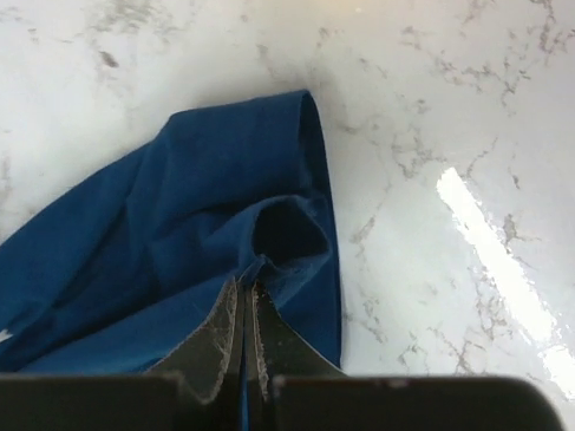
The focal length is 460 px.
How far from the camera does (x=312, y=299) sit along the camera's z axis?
0.237m

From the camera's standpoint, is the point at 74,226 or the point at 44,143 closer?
the point at 74,226

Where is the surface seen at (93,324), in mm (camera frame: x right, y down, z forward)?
(-115, 64, 263)

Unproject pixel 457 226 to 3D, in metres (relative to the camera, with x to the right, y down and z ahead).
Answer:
(0.080, 0.005, 0.225)

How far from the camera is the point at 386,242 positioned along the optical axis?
234 millimetres

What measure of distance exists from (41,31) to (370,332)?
0.256m

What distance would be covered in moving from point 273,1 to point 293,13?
0.012 m

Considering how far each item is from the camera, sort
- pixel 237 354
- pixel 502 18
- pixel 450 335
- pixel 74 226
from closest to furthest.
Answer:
pixel 237 354 → pixel 502 18 → pixel 450 335 → pixel 74 226

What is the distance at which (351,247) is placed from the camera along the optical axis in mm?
239

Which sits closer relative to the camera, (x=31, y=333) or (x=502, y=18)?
(x=502, y=18)

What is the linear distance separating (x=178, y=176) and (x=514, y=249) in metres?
0.162

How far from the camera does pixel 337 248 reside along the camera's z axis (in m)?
0.238

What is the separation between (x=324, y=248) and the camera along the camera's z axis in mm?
212

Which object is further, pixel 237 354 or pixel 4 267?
pixel 4 267

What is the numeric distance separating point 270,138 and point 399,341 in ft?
0.400

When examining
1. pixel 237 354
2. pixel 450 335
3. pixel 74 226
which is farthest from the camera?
pixel 74 226

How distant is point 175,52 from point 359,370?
0.197 m

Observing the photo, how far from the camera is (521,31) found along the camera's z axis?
0.209 metres

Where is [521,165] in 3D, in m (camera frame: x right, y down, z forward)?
(0.105, -0.022, 0.215)

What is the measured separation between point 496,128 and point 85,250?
220 mm

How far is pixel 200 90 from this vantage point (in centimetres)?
24.7

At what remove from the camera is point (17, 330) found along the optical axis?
0.265 metres

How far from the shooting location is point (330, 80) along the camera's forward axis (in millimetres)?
230
